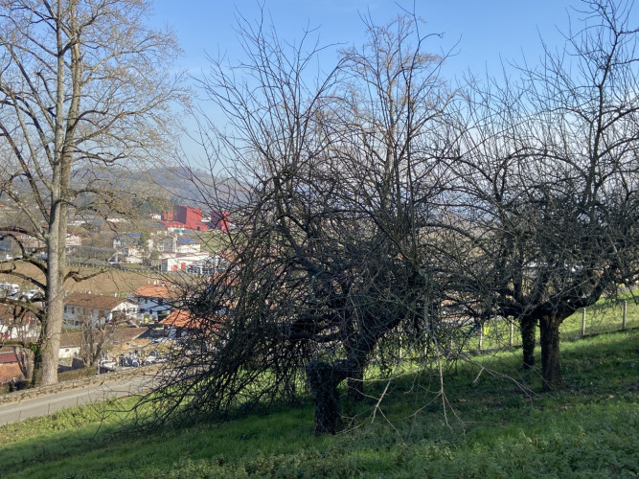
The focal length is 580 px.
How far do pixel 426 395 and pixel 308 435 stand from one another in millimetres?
2348

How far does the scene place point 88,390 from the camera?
16.6 meters

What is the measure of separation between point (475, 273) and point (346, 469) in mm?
2725

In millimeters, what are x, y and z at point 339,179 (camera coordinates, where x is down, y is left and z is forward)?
(-740, -247, 7147)

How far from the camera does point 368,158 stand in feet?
23.2

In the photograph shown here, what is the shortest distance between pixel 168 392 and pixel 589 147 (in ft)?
22.4

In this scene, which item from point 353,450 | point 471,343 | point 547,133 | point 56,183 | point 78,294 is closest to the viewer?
point 353,450

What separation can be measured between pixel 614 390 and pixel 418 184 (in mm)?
4443

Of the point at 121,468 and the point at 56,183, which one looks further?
the point at 56,183

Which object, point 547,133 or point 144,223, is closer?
point 547,133

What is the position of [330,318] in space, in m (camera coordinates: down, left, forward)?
(0.99, -0.13, 7.25)

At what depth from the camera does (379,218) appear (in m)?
6.65

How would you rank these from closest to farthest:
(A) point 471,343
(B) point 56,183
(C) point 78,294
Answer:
(A) point 471,343 → (B) point 56,183 → (C) point 78,294

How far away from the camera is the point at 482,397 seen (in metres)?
8.90

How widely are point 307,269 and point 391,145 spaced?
1.85 meters

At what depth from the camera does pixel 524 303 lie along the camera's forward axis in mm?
7502

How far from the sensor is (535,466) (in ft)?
16.4

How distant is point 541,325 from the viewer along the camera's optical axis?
8805 millimetres

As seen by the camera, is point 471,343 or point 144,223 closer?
point 471,343

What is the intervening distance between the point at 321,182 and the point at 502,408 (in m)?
3.98

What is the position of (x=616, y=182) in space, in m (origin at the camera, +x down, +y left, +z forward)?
(-0.79, -4.12, 8.14)

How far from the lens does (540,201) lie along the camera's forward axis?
24.8 feet

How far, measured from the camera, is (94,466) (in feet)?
26.1
